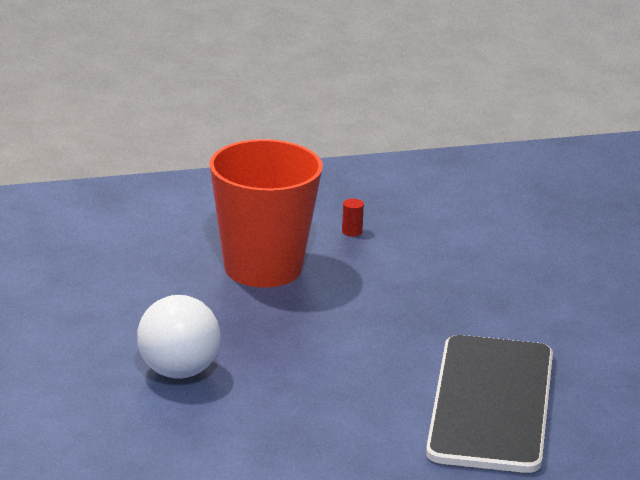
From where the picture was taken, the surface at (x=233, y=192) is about 1.68 m away.
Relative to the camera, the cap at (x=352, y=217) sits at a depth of 1.78 m.
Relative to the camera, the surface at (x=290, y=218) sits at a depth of 1.69 m.
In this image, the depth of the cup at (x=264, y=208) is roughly 1.68 m.
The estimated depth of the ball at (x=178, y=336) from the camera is 1.57 m.
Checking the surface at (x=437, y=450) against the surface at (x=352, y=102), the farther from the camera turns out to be the surface at (x=352, y=102).
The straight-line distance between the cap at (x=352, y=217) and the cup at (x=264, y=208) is 0.13 m.
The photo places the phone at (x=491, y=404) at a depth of 1.57 m.
